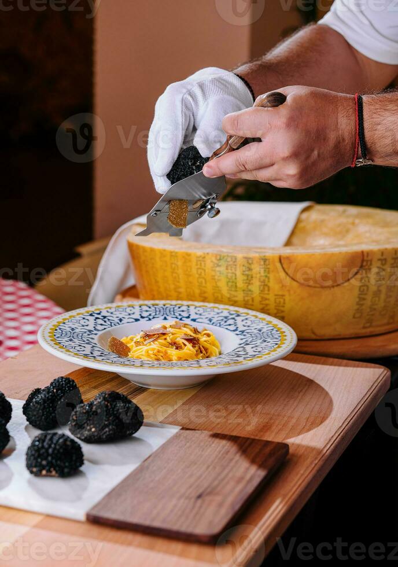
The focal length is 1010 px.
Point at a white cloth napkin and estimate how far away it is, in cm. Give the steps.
Position in the image: (202, 230)
Opposite edges: (96, 275), (310, 204)
Size in the image = √((310 − 96)² + (275 − 204)²) = 225 px
True size ≈ 32.9 cm
Distance from the camera = focal length × true size / size in the image = 1010 × 32.9 / 225 = 147.7 cm
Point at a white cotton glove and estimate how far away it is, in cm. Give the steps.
Position in the image: (193, 118)
Opposite edges: (149, 168), (232, 73)
Size in the image = √((232 − 149)² + (168 − 73)²) = 126 px
True size ≈ 14.6 cm
Distance from the camera = focal length × true size / size in the image = 1010 × 14.6 / 126 = 117.0 cm
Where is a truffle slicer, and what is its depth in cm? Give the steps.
Position in the image: (198, 187)
Opposite edges: (147, 235), (282, 94)
Size in the image = √((282 − 147)² + (235 − 94)²) = 195 px
True size ≈ 21.2 cm
Distance from the camera = focal length × true size / size in the image = 1010 × 21.2 / 195 = 109.8 cm
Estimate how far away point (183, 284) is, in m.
1.285
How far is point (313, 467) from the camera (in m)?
0.904
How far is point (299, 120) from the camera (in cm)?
104.1
